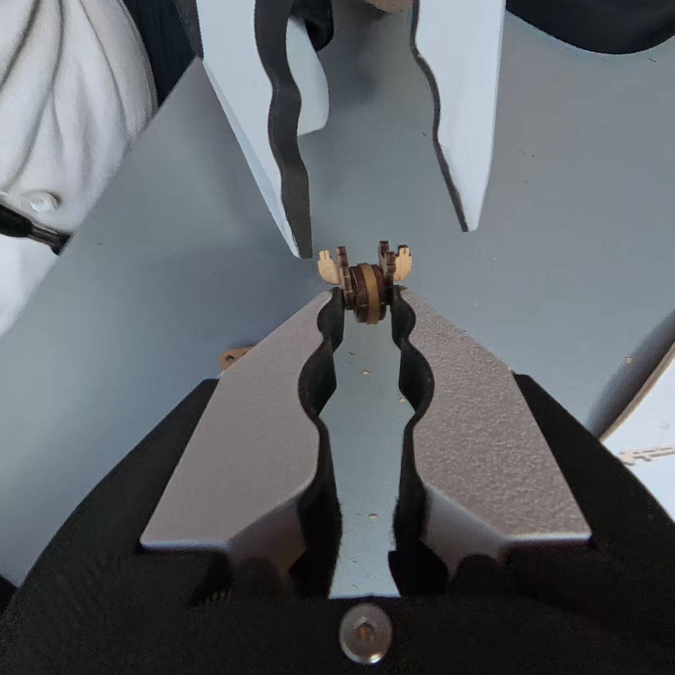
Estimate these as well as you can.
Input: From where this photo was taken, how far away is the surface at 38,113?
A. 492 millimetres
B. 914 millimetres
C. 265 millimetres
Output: C
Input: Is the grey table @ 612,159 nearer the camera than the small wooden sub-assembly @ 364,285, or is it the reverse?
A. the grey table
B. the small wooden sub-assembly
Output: B
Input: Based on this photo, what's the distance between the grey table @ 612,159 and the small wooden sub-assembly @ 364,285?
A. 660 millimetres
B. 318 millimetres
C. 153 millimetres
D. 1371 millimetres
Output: C
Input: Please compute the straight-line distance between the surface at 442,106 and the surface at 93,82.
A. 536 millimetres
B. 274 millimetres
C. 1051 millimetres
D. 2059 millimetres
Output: B
